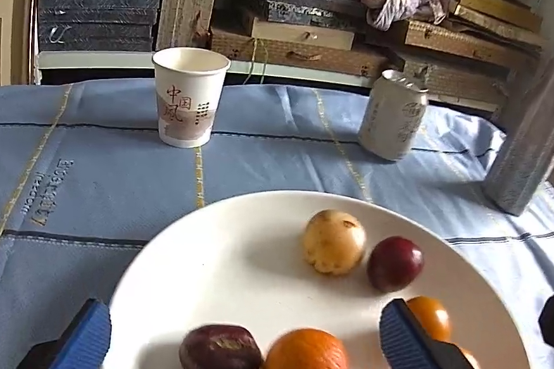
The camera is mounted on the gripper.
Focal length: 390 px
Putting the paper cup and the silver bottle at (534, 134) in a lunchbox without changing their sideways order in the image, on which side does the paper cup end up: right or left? Left.
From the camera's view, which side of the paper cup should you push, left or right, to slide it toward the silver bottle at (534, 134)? Left.
